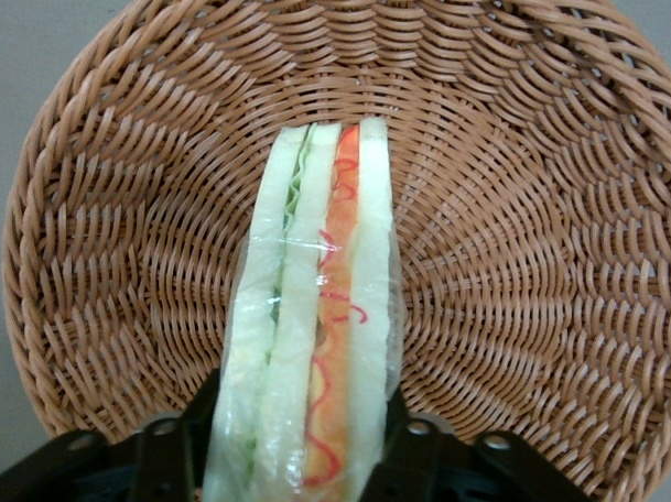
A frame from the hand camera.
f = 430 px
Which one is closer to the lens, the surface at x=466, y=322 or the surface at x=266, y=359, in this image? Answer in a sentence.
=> That's the surface at x=266, y=359.
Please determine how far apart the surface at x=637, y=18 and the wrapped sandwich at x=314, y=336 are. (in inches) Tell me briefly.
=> About 8.1in apart.
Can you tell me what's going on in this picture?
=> A black gripper holds a plastic-wrapped toy-like sandwich with green and orange fillings over a round woven basket.
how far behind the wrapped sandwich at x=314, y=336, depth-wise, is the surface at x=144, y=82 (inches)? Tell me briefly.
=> Close to 1.5in.
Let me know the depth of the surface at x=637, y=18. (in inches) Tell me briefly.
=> Around 7.7in.
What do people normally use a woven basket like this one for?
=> Holding or carrying things
